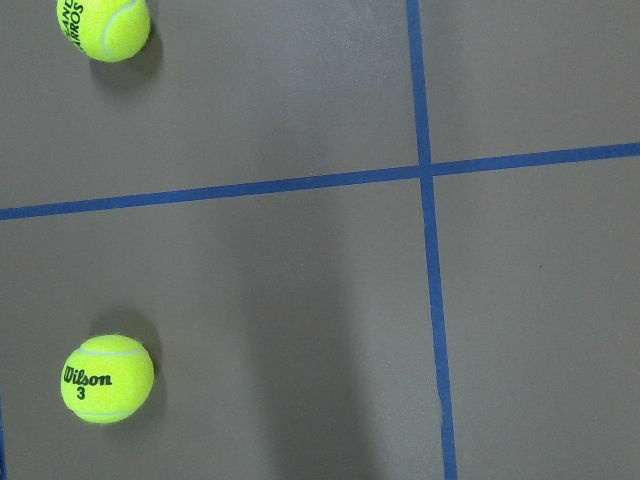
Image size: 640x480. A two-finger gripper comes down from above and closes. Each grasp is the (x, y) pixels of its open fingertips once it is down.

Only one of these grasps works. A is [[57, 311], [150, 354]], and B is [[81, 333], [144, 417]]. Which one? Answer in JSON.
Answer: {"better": "B", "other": "slips"}

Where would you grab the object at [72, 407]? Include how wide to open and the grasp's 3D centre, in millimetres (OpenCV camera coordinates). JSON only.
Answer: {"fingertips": [[87, 325], [136, 426]], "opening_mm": 90, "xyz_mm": [-168, 111, 370]}

